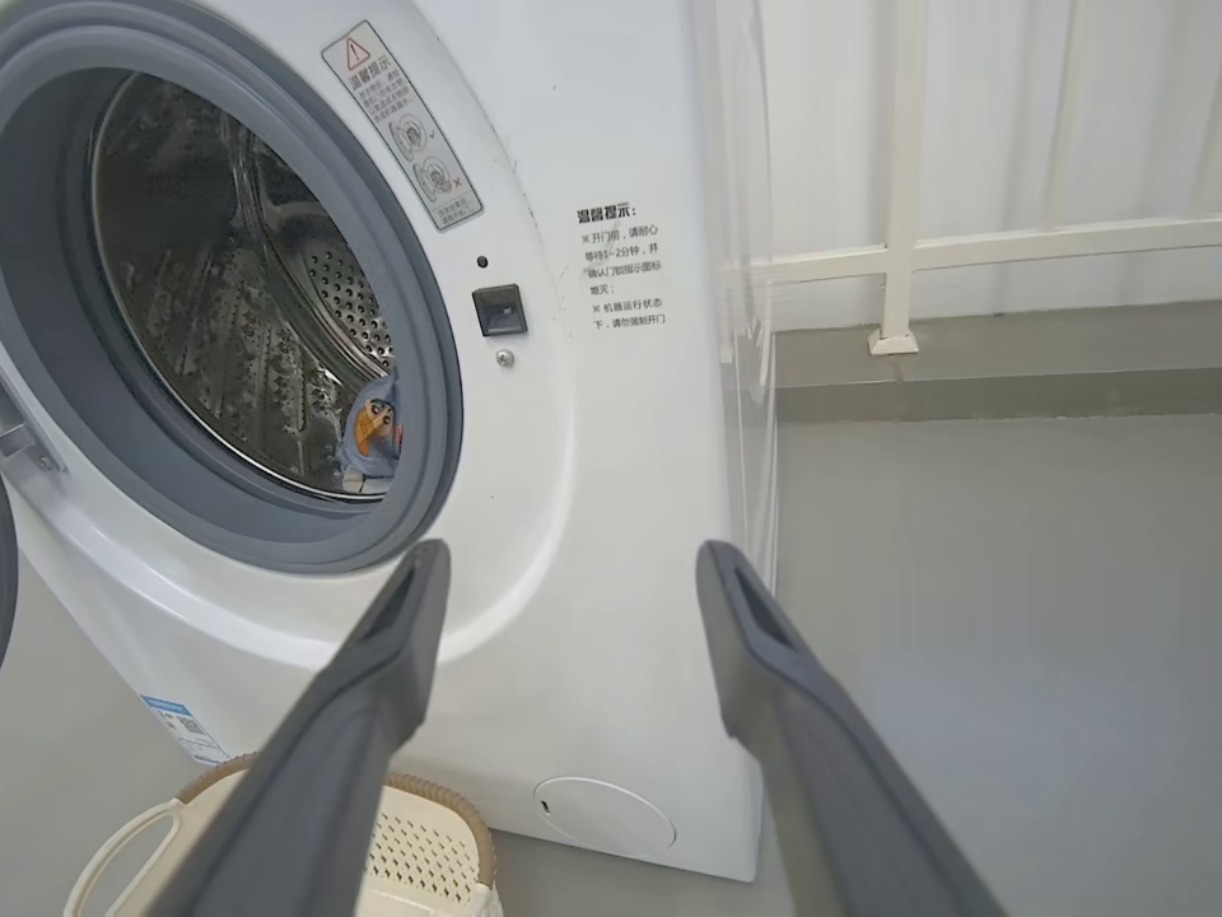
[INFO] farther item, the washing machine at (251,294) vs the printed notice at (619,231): washing machine
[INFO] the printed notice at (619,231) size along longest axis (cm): 4.6
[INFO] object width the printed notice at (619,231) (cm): 2.8
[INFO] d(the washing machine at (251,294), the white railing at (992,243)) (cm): 95.6
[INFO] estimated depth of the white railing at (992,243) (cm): 85.2
